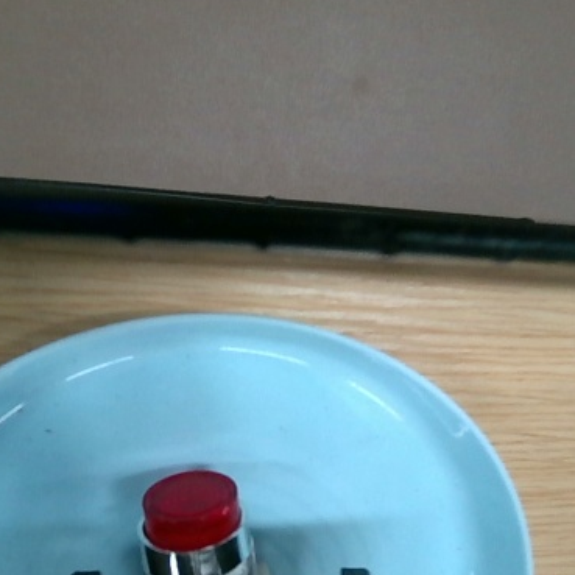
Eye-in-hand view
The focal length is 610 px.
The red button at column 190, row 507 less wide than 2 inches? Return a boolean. true
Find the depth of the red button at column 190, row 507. roughly 15 centimeters
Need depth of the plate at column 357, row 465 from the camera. roughly 17 centimeters
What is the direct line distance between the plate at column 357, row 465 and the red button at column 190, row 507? roughly 5 centimeters
